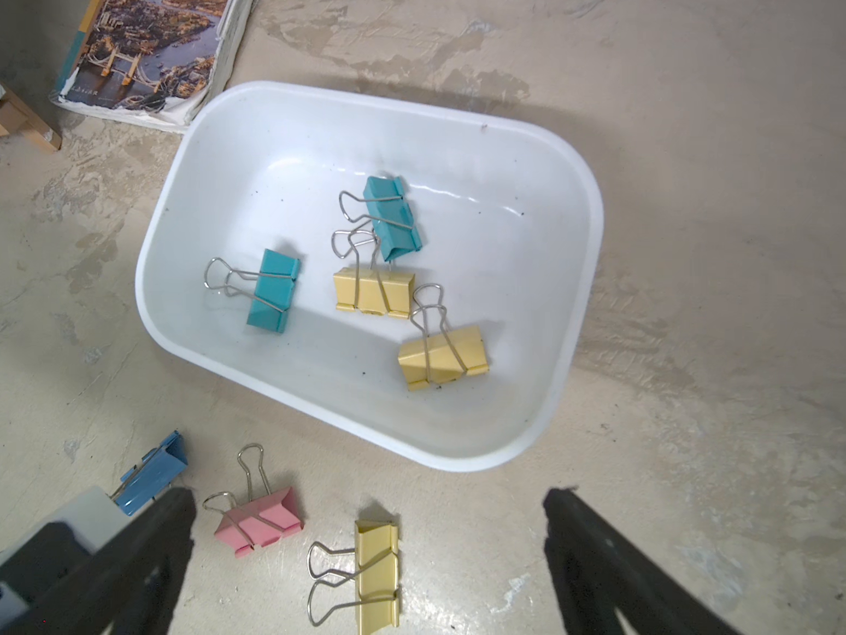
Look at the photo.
how much further does the gripper need to advance to be level with the white storage box seen at <504, 198>
Answer in inches. No need to be exact.

About 7 inches.

How should the jaws travel relative to themselves to get to the yellow binder clip seen at <376, 576>? Answer in inches. No need to be exact.

Right: 0 inches, down: 6 inches, forward: 3 inches.

How far are the fingers' ends from the small teal metal binder clip seen at <391, 216>? Answer in inches. No need to be exact.

About 7 inches.

Compute the x-y correction (tool frame, no approach) needed to point the gripper at the white storage box seen at <504, 198>. Answer in inches. No need to be exact.

Right: 3 inches, up: 1 inch.

